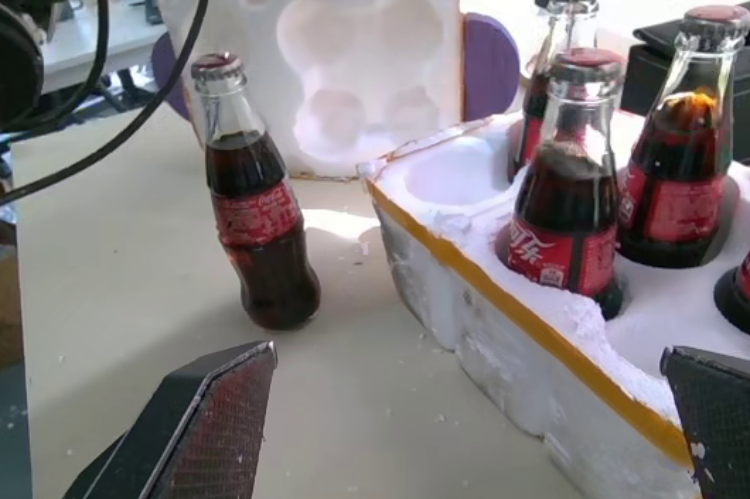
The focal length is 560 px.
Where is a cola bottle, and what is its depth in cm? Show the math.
Position in the image: (556, 241)
Opposite edges: (558, 287), (560, 54)
Span in pixels = √((560 - 558)² + (287 - 54)²) = 233 px
True span ≈ 9.9 cm
Distance = focal length × true span / span in pixels = 560 × 9.9 / 233 = 23.8 cm
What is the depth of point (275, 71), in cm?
47.9
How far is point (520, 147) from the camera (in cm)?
35.3
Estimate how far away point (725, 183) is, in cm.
28.3
